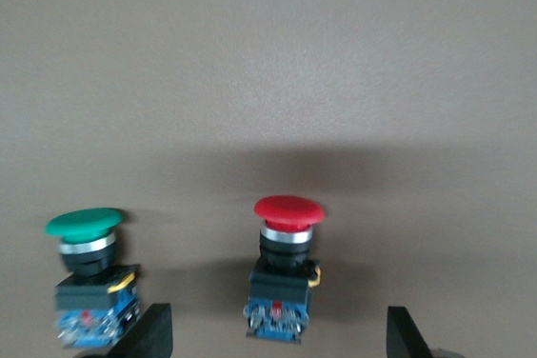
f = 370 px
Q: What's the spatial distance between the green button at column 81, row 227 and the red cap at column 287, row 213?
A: approximately 5 inches
